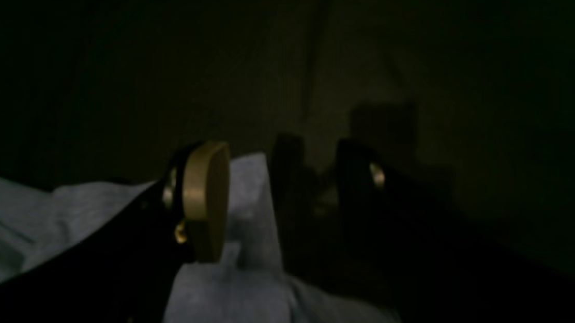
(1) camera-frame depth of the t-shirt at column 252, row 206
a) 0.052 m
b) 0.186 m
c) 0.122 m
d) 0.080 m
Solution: b
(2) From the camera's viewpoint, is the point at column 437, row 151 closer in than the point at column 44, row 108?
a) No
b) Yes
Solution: b
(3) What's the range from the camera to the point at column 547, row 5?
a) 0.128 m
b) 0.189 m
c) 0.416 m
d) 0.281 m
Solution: b
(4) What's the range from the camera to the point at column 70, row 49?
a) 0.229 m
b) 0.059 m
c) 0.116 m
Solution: a
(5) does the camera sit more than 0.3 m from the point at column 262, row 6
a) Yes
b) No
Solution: b
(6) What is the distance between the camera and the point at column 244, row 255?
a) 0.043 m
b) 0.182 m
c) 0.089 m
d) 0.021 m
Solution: b
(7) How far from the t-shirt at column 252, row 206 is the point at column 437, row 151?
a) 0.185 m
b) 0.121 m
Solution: b
